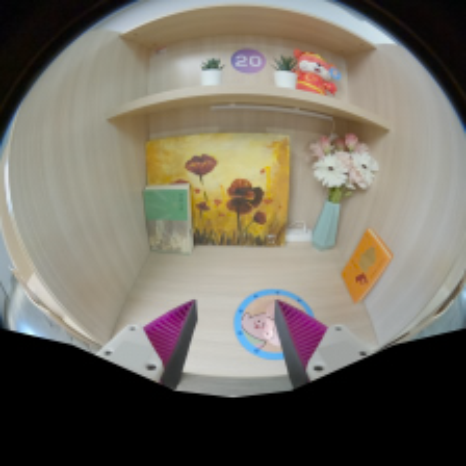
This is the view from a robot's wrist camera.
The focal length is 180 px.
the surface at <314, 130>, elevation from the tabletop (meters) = 0.43
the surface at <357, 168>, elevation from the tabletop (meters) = 0.35
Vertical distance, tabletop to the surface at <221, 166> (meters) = 0.29
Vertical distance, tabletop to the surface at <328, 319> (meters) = 0.00
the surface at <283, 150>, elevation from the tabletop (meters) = 0.35
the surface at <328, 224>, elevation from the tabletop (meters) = 0.13
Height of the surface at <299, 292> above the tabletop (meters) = 0.00
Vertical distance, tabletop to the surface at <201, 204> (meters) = 0.16
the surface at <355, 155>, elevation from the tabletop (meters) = 0.38
